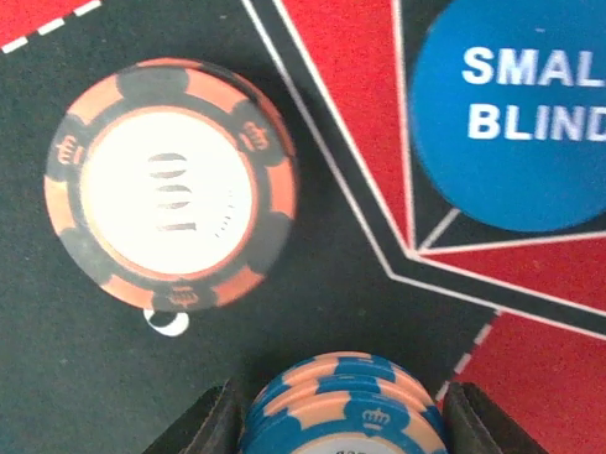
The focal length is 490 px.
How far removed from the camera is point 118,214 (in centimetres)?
7.9

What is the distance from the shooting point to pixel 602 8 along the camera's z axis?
0.082m

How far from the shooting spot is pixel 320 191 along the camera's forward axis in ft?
0.309

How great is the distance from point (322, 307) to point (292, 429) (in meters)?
0.027

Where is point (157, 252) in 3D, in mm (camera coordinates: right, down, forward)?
(-24, 4, 81)

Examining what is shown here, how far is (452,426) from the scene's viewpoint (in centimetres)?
8.6

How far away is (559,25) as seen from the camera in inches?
3.25

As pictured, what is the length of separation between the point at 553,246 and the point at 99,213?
85 millimetres

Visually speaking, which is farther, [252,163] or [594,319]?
[594,319]

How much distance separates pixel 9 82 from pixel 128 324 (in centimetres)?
5.1

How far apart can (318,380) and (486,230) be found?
4.4 centimetres

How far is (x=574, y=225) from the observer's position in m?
0.093

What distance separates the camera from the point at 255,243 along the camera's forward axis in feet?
0.261

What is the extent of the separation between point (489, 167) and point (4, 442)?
0.119 metres

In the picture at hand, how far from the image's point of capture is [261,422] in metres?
0.081

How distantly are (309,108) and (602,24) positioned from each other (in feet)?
0.175

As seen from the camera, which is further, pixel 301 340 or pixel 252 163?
pixel 301 340

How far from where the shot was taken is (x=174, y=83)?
75mm

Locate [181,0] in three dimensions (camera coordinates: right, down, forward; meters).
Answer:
(-0.022, -0.040, 0.088)

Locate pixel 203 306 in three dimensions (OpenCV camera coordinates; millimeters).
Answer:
(-17, 13, 82)
